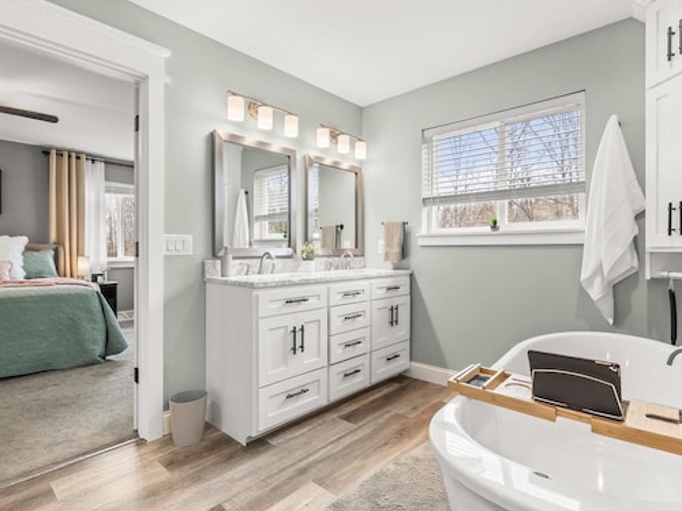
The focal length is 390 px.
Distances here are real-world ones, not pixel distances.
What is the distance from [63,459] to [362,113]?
3341mm

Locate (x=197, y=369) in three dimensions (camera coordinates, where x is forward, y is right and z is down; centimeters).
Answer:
(253, -90, 73)

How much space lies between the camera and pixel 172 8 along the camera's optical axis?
229 cm

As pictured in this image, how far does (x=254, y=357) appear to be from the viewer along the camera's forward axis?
7.14 ft

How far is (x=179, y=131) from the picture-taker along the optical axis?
245 centimetres

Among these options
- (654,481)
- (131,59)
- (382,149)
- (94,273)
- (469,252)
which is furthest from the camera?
(94,273)

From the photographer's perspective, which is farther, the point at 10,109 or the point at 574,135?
the point at 10,109

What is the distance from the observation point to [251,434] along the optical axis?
2204mm

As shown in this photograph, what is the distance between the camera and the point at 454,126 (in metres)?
3.08

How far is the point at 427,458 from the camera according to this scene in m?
2.03

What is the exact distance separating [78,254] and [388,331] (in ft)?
16.0

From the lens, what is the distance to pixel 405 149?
3372 millimetres

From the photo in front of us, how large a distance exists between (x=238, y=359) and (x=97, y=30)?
192 cm

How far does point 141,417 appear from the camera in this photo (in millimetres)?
2345

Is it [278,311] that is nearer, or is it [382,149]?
[278,311]

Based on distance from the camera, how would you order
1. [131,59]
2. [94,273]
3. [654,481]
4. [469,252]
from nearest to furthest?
[654,481], [131,59], [469,252], [94,273]

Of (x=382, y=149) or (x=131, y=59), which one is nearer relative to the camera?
(x=131, y=59)

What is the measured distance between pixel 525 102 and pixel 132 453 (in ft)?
10.8

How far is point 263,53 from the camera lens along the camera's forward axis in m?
2.77

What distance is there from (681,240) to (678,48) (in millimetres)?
947

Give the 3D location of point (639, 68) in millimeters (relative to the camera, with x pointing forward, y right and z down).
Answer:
(2157, 1770, -1109)

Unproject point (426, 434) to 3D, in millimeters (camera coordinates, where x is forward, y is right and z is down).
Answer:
(2317, 520, 1076)

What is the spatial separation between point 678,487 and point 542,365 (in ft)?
2.73
